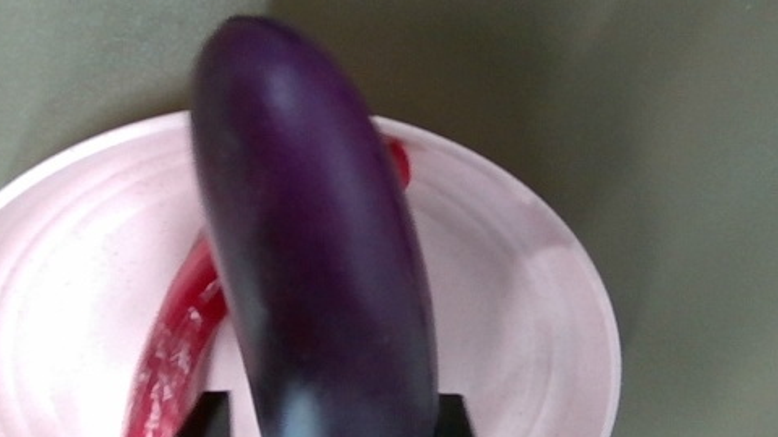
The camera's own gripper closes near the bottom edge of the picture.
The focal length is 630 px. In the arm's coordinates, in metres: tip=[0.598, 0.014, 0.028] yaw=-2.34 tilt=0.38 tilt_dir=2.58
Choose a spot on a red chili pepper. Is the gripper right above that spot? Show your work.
Red chili pepper: at (172, 352)
Spot straight below the gripper: (331, 425)
Offset right in the image ~ -0.039 m
Offset up in the image ~ 0.022 m
Image right, in the arm's axes = (cos(yaw), sin(yaw)) = (cos(-2.34), sin(-2.34)) = (-0.696, -0.718)
Image up, in the arm's axes = (-sin(yaw), cos(yaw)) = (0.718, -0.696)
Move = offset right * image right + offset up * image up = -0.039 * (-0.696, -0.718) + 0.022 * (0.718, -0.696) = (0.043, 0.013) m
Goal = tip + move = (0.598, 0.014) + (0.043, 0.013) = (0.641, 0.027) m
Distance to move = sqrt(0.043**2 + 0.013**2) = 0.045 m
Lined up (within 0.02 m)? 0.045 >= 0.02, so no
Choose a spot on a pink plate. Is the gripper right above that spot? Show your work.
Pink plate: at (529, 327)
Spot straight below the gripper: (331, 425)
Offset right in the image ~ 0.060 m
Offset up in the image ~ 0.008 m
Image right, in the arm's axes = (cos(yaw), sin(yaw)) = (cos(-2.34), sin(-2.34)) = (-0.696, -0.718)
Image up, in the arm's axes = (-sin(yaw), cos(yaw)) = (0.718, -0.696)
Move = offset right * image right + offset up * image up = 0.060 * (-0.696, -0.718) + 0.008 * (0.718, -0.696) = (-0.036, -0.049) m
Goal = tip + move = (0.598, 0.014) + (-0.036, -0.049) = (0.562, -0.035) m
Distance to move = sqrt((-0.036)**2 + (-0.049)**2) = 0.061 m
Lined up (within 0.02 m)? 0.061 >= 0.02, so no
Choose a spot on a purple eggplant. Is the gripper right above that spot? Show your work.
Purple eggplant: at (310, 279)
Spot straight below the gripper: (331, 425)
Offset right in the image ~ -0.002 m
Offset up in the image ~ 0.061 m
Image right, in the arm's axes = (cos(yaw), sin(yaw)) = (cos(-2.34), sin(-2.34)) = (-0.696, -0.718)
Image up, in the arm's axes = (-sin(yaw), cos(yaw)) = (0.718, -0.696)
Move = offset right * image right + offset up * image up = -0.002 * (-0.696, -0.718) + 0.061 * (0.718, -0.696) = (0.045, -0.041) m
Goal = tip + move = (0.598, 0.014) + (0.045, -0.041) = (0.643, -0.027) m
Distance to move = sqrt(0.045**2 + (-0.041)**2) = 0.061 m
Lined up (within 0.02 m)? 0.061 >= 0.02, so no
